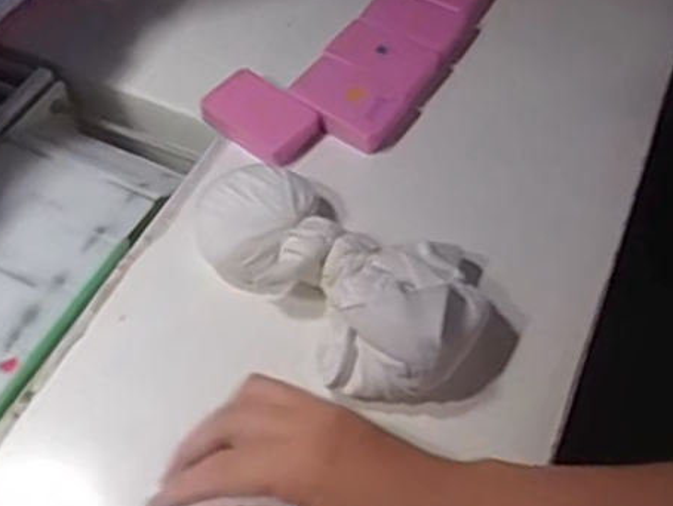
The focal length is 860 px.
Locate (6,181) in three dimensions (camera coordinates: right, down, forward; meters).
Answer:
(-0.202, -0.044, 0.528)

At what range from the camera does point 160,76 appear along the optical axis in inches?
23.49

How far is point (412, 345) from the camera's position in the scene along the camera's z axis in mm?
428

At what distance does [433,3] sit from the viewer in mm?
604

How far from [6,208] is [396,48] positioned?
271 millimetres

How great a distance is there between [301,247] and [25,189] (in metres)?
0.183

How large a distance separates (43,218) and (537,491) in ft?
1.029

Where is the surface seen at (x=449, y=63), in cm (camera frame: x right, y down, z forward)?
(7.9, -13.2, 58.7)

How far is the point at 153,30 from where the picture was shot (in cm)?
61.8

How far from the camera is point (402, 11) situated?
599mm

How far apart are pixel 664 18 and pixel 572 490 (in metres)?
0.460

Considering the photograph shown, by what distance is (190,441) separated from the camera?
41.4 centimetres

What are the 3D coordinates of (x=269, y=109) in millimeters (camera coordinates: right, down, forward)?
(-44, -94, 554)

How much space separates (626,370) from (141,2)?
862mm

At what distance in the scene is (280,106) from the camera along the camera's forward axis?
1.818 feet

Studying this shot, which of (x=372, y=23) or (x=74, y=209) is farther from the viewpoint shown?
(x=372, y=23)

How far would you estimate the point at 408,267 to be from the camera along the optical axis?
17.90 inches

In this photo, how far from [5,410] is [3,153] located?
0.174m

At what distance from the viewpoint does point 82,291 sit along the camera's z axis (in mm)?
489

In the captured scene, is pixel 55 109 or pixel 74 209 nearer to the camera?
pixel 74 209
